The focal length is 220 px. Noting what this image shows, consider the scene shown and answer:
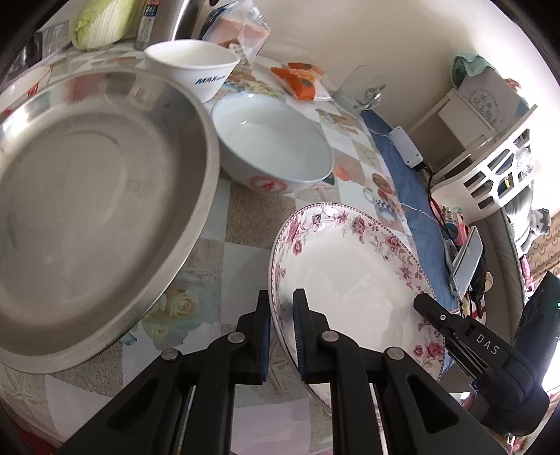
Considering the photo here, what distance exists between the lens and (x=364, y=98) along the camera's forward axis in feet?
1.289

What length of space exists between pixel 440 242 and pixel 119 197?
1.725 ft

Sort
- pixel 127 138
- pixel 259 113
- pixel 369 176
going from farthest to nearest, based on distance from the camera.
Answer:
pixel 369 176, pixel 259 113, pixel 127 138

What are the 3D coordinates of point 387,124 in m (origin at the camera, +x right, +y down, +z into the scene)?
(0.320, -0.341, 0.507)

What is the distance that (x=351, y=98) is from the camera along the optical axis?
0.414 m

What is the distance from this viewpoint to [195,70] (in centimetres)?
14.9

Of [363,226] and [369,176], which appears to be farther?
[369,176]

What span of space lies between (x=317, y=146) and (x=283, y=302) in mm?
149

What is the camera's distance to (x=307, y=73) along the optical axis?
0.315 meters

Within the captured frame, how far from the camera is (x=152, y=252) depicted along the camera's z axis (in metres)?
0.102

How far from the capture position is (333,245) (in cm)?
18.4

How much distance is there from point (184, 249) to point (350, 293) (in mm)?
138

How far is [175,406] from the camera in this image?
4.7 centimetres

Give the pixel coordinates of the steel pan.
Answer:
(88, 210)

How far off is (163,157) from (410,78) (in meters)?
0.687

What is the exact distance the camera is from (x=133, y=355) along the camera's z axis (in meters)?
0.097

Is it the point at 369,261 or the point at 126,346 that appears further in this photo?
the point at 369,261

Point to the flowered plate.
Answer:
(350, 273)

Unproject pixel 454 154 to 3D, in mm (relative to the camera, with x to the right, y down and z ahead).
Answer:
(750, -366, 631)
